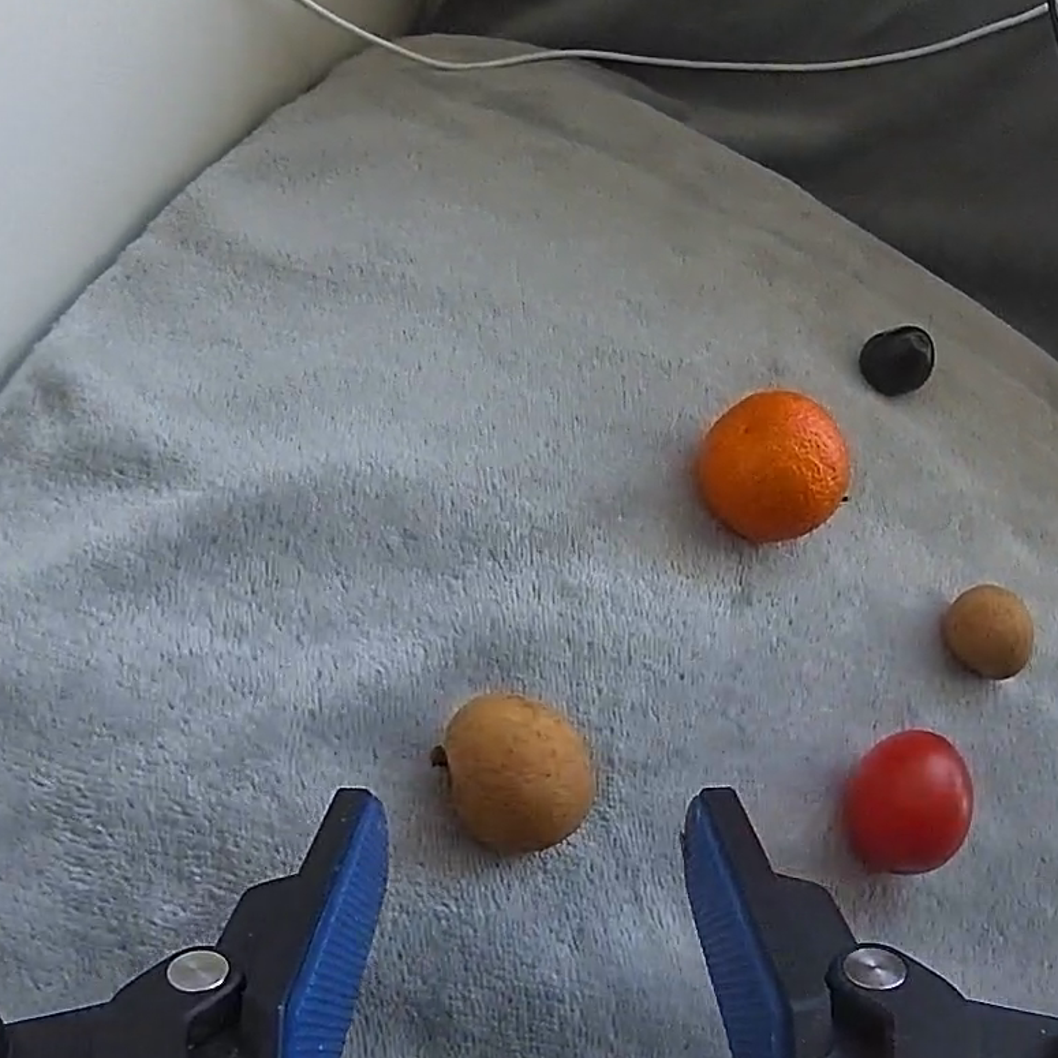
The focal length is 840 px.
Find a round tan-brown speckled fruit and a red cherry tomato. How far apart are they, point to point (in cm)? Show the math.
Round tan-brown speckled fruit: at (519, 761), depth ~ 14.3 cm
Red cherry tomato: at (905, 804), depth ~ 16.4 cm
Gap in the image plane ~ 8.3 cm
Depth gap = 16.4 - 14.3 = 2.1 cm
Total distance = sqrt(gap in the image plane**2 + depth gap**2) = sqrt(8.3**2 + 2.1**2) = 8.6 cm
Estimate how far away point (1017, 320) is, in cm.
31.6
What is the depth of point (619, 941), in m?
0.152
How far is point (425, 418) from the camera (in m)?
0.191
